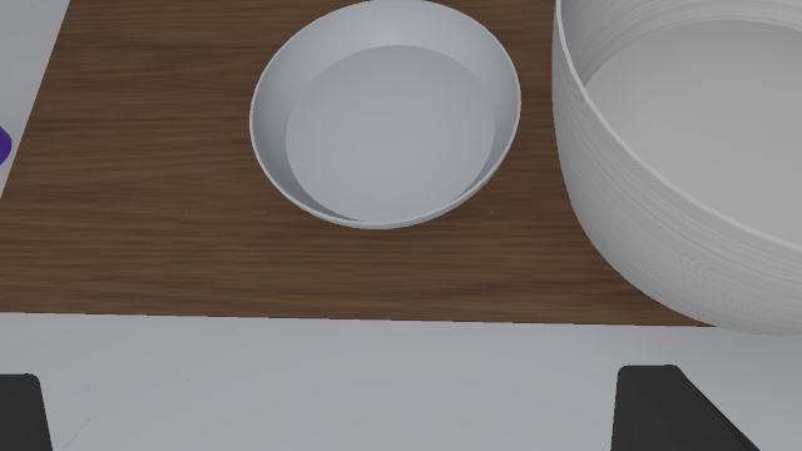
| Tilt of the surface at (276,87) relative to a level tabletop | 65 deg |
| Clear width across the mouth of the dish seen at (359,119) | 13.0cm |
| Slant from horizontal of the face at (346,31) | 63 deg |
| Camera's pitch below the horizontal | 64 deg |
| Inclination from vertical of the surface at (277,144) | 35 deg |
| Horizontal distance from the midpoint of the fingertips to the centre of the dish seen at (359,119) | 18.3cm |
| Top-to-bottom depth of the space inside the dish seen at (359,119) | 2.3cm |
